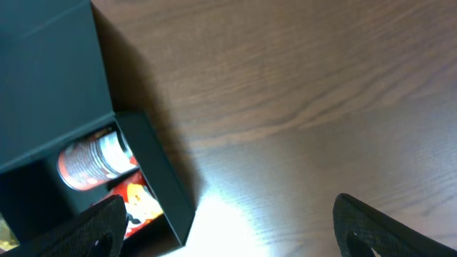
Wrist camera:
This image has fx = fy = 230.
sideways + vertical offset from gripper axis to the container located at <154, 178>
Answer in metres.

Go 0.091 m to the left and 0.107 m down.

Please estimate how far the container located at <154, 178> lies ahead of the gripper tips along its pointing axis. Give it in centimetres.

Around 16.4 cm forward.

